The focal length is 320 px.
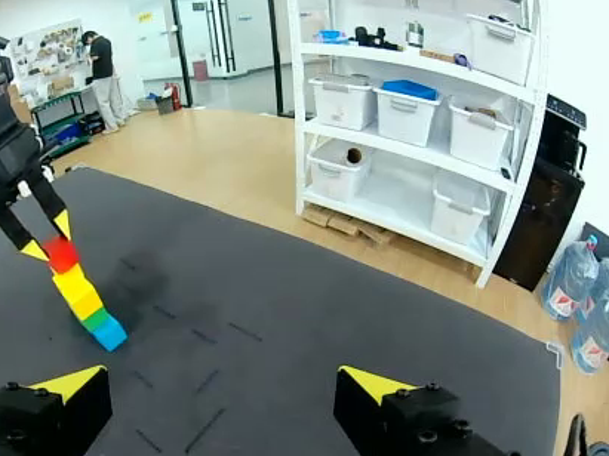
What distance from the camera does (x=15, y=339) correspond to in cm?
27.0

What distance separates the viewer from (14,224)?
206mm

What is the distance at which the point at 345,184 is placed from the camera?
160.6 cm

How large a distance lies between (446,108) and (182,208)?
4.961 feet

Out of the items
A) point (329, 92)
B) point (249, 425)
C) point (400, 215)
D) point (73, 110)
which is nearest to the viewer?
point (249, 425)

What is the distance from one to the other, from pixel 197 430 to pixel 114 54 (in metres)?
5.11

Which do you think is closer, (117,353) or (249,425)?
(249,425)

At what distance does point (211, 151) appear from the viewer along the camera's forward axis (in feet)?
8.82

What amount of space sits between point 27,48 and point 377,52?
4292mm

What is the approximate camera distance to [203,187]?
7.050ft

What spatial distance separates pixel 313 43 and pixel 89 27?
13.110 ft

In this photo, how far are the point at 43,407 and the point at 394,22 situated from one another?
190.7 centimetres

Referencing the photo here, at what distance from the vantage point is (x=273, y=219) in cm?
182.1

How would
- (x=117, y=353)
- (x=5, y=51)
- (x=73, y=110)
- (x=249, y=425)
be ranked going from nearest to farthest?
(x=249, y=425), (x=117, y=353), (x=5, y=51), (x=73, y=110)

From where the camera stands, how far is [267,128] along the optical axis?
320.8 centimetres

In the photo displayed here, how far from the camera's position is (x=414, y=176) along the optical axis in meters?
1.84

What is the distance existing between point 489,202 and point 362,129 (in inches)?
28.36

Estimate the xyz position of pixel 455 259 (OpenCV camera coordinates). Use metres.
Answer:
(0.831, 0.147, 1.560)

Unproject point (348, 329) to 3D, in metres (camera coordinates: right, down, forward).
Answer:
(0.055, 0.115, 0.349)

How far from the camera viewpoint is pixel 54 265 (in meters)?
0.26

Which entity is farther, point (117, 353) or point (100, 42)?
point (100, 42)

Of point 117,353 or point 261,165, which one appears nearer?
point 117,353

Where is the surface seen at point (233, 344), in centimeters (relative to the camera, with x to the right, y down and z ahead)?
(-7.5, 12.8, 32.2)
